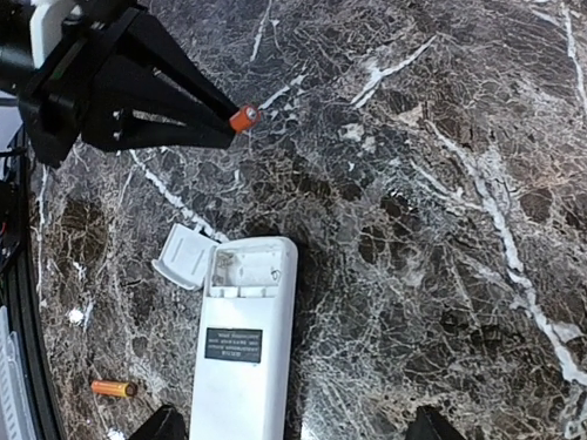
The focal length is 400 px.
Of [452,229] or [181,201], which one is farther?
[181,201]

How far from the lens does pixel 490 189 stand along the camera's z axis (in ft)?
0.582

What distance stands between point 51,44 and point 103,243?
0.662 feet

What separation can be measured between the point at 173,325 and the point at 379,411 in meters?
0.145

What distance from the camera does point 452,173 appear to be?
19.0 centimetres

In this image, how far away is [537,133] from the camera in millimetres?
173

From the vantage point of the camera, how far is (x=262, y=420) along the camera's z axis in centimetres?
17.7

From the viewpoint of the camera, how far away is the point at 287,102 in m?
0.264

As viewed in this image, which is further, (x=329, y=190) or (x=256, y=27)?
(x=256, y=27)

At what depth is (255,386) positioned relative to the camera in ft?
0.607

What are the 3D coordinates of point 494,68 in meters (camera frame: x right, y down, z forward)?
(0.112, -0.085, 0.195)

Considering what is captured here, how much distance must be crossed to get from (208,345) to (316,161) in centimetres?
12.1

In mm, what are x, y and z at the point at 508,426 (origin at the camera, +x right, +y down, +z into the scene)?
(91, 87, 138)

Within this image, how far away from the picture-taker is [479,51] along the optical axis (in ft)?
0.668

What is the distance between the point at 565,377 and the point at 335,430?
4.28 inches

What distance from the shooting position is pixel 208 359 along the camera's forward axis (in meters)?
0.204

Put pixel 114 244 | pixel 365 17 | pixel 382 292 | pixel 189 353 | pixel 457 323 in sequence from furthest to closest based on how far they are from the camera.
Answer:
pixel 114 244 → pixel 365 17 → pixel 189 353 → pixel 382 292 → pixel 457 323

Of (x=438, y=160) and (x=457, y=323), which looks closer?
(x=457, y=323)

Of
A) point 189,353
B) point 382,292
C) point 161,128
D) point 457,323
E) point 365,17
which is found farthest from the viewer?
point 365,17

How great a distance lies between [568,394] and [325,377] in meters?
0.115

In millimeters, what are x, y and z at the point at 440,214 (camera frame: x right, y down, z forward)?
(71, -3, 187)

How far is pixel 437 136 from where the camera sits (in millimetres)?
201

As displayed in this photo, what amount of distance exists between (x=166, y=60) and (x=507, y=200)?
0.182 m
